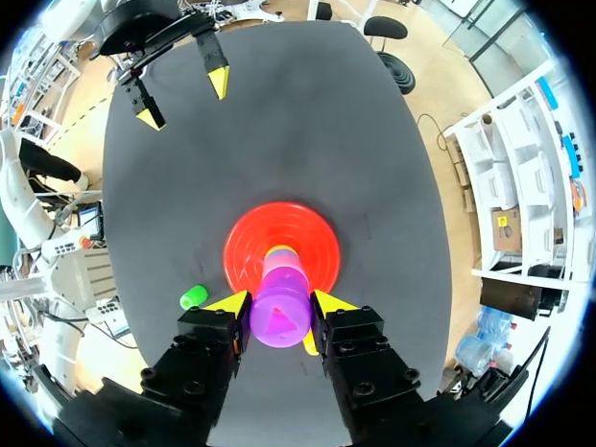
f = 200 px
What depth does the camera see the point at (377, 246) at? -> ~309 mm
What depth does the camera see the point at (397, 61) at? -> ~736 mm
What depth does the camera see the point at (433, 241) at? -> ~317 mm
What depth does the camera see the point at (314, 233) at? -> ~282 mm
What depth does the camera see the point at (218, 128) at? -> ~299 mm
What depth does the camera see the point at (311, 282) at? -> ~277 mm
